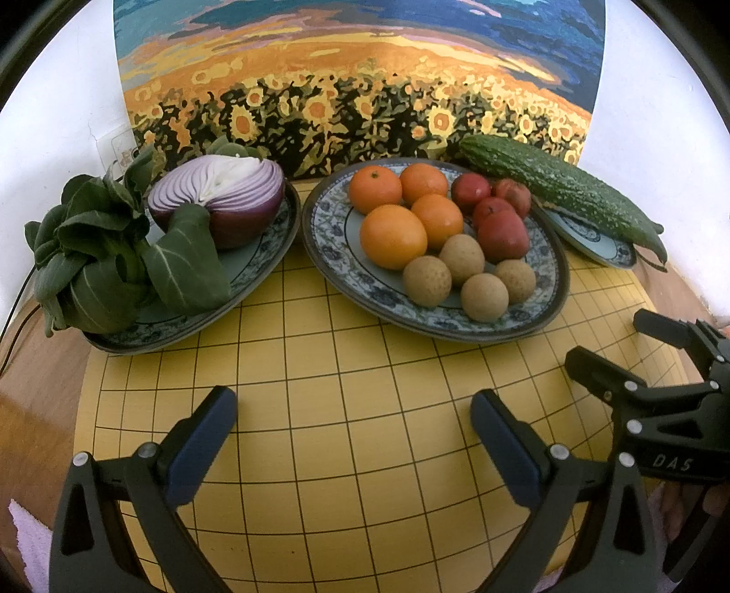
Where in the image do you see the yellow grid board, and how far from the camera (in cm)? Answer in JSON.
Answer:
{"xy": [365, 365], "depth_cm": 12.4}

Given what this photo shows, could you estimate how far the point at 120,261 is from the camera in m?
0.089

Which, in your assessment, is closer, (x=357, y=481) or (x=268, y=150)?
(x=357, y=481)

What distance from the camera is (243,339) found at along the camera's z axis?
132 millimetres

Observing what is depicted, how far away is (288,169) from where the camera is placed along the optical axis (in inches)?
8.63

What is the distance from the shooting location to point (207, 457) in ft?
0.239

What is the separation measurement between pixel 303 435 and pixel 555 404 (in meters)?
0.122

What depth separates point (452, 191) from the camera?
0.574ft

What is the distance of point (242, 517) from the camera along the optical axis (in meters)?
0.082

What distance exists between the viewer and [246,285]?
0.413 ft

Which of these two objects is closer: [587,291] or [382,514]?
[382,514]

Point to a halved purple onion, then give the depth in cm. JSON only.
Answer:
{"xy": [228, 196], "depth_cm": 12.7}

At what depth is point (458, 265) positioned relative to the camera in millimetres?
128

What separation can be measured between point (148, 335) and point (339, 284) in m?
0.104

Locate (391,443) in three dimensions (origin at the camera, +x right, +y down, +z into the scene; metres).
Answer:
(0.016, 0.054, 0.103)

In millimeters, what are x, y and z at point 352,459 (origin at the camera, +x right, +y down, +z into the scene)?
(0, 59, 100)

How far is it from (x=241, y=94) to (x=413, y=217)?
17.0 centimetres

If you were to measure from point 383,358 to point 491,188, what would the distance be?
145 millimetres

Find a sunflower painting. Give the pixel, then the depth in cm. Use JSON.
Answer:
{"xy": [356, 91], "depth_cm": 17.4}
